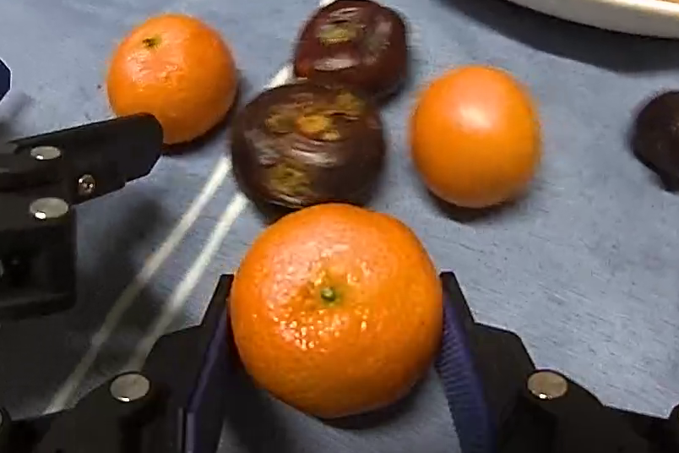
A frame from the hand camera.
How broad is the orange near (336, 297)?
4 cm
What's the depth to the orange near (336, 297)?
I'd say 9 cm.
